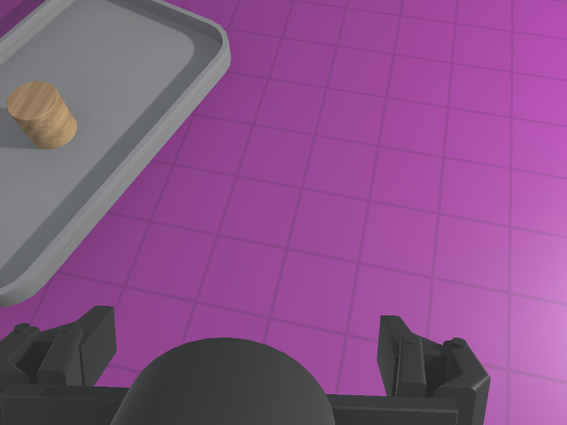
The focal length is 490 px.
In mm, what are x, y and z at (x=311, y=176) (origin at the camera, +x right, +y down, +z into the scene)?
(15, -19, 259)

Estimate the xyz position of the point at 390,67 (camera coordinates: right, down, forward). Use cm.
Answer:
(6.4, -8.7, 29.5)

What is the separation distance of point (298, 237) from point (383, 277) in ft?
0.147

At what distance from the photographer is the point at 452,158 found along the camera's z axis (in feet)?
0.862

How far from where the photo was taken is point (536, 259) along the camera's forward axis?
0.234m

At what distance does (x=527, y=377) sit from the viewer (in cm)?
20.9

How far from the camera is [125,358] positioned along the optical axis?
21.7 centimetres

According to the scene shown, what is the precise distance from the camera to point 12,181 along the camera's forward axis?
258 millimetres

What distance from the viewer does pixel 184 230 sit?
24.6 cm

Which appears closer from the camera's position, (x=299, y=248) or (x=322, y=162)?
(x=299, y=248)

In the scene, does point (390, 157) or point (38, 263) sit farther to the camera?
point (390, 157)

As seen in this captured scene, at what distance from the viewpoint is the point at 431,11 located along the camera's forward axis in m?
0.317

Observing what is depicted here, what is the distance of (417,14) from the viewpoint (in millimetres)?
316

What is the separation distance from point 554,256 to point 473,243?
0.038 m

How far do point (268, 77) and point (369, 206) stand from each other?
0.103m

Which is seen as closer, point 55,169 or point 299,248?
point 299,248

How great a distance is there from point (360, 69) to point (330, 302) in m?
0.146
